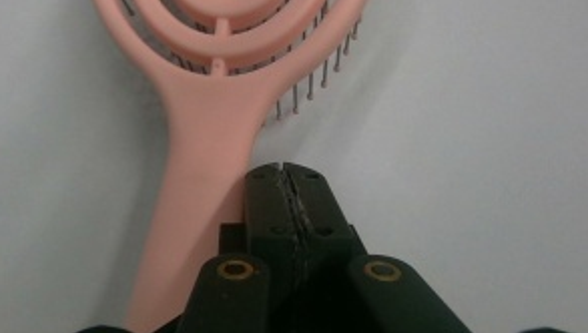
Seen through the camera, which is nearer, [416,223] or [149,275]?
[149,275]

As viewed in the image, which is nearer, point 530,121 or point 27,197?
point 27,197

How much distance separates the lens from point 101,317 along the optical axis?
0.376 feet

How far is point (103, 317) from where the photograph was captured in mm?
115

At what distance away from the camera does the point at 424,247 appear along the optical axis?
13.3cm

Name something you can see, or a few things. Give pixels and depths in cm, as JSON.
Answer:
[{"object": "pink hairbrush", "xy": [227, 13], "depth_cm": 10.3}]

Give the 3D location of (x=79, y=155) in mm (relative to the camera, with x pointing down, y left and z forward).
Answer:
(-3, 65, 125)

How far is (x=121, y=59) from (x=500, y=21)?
127mm

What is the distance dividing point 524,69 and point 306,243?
0.115 meters

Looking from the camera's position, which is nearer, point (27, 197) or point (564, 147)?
point (27, 197)

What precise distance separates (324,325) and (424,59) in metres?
0.102

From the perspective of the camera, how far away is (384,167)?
137mm

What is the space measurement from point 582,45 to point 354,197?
0.096 m

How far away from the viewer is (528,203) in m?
0.141

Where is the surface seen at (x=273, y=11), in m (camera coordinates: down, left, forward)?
(-0.038, 0.005, 0.107)

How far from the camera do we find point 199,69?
0.096 meters

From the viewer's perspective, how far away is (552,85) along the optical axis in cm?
15.3

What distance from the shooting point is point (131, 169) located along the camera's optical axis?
126 millimetres
